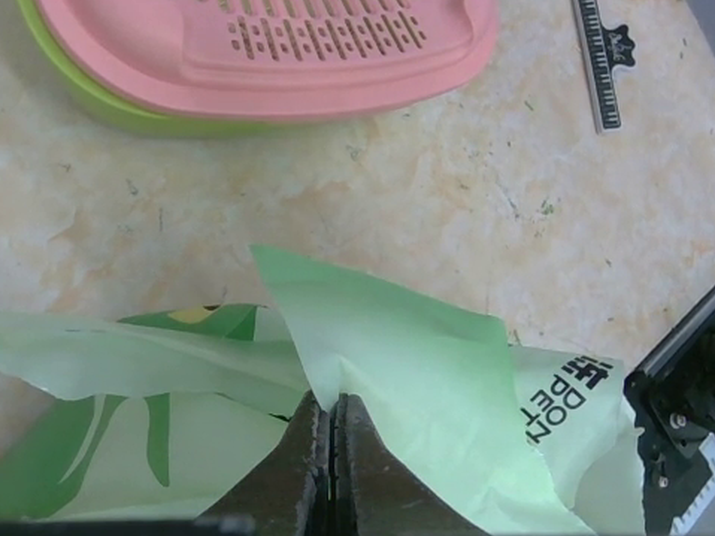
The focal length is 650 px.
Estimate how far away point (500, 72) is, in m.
0.522
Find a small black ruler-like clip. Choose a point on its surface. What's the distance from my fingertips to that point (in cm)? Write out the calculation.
Where the fingertips would meet: at (335, 411), depth ~ 14.9 cm
Small black ruler-like clip: at (608, 47), depth ~ 56.6 cm
Forward = object depth - fingertip depth = 56.6 - 14.9 = 41.7 cm
Right of the fingertips ~ 24.1 cm
Down from the fingertips ~ -26.7 cm
Distance = sqrt(forward**2 + right**2 + down**2) = sqrt(41.7**2 + 24.1**2 + (-26.7)**2) = 55.1 cm
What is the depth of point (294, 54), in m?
0.328
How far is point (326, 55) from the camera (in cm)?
33.3
